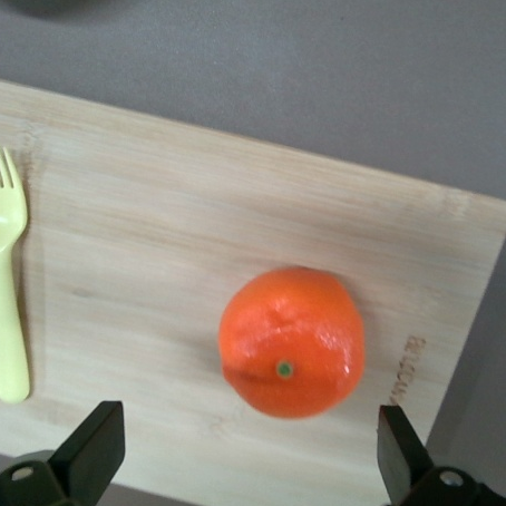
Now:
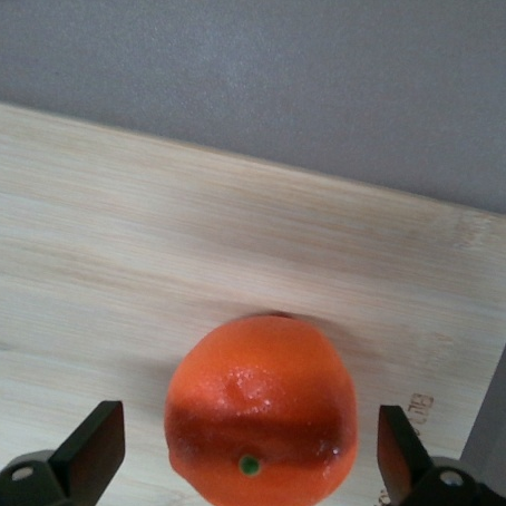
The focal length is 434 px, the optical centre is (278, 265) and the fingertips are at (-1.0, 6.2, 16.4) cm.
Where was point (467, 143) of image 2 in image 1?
[454, 137]
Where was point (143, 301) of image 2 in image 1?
[197, 258]
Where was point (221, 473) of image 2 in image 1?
[262, 375]
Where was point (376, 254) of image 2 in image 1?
[380, 222]
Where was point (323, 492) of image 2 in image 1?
[337, 397]
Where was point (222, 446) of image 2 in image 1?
[264, 355]
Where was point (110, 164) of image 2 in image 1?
[177, 150]
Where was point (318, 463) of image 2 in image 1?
[334, 372]
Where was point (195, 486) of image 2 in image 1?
[240, 391]
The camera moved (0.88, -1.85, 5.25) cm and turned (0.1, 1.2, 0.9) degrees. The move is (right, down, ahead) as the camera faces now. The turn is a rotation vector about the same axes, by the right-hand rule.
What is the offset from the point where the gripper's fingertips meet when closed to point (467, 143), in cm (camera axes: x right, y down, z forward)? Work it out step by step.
In image 1: (454, 137)
Lens distortion: small
With the camera's turn undone = (454, 137) rotated by (-0.1, -1.2, -0.9) degrees = (441, 136)
Disparity in x = 441 - 467 = -26 px
Pixels from centre = 441 - 278 = 163 px
Depth = (focal length * move right - pixels from centre * move ahead) / disparity = (434 * 0.88 - 163 * 5.25) / (-26) = (381.92 - 855.75) / (-26) = -473.83 / (-26) = 18.2 cm
Right of the camera = (x - centre x) * depth / focal length = (467 - 278) * 18.2 / 434 = 7.9 cm
Down from the camera = (y - centre y) * depth / focal length = (143 - 265) * 18.2 / 434 = -5.1 cm
From the fingertips = (right, down, depth) - fingertips = (7.9, -5.1, 18.2) - (-1.0, 6.2, 16.4) = (8.9, -11.3, 1.8) cm
If I closed now, would that point be between the fingertips? no
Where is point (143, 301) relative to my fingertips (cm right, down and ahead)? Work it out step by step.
In image 1: (197, 258)
Lens distortion: small
With the camera's turn undone = (197, 258) rotated by (-0.1, -1.2, -0.9) degrees = (187, 260)
Disparity in x = 187 - 143 = 44 px
Pixels from centre = 187 - 278 = -91 px
Depth = (focal length * move right - pixels from centre * move ahead) / disparity = (434 * 0.88 - (-91) * 5.25) / 44 = (381.92 - (-477.75)) / 44 = 859.67 / 44 = 19.5 cm
Right of the camera = (x - centre x) * depth / focal length = (143 - 278) * 19.5 / 434 = -6.1 cm
Down from the camera = (y - centre y) * depth / focal length = (301 - 265) * 19.5 / 434 = 1.6 cm
From the fingertips = (right, down, depth) - fingertips = (-6.1, 1.6, 19.5) - (-1.0, 6.2, 16.4) = (-5.1, -4.6, 3.1) cm
If I closed now, would that point be between the fingertips? no
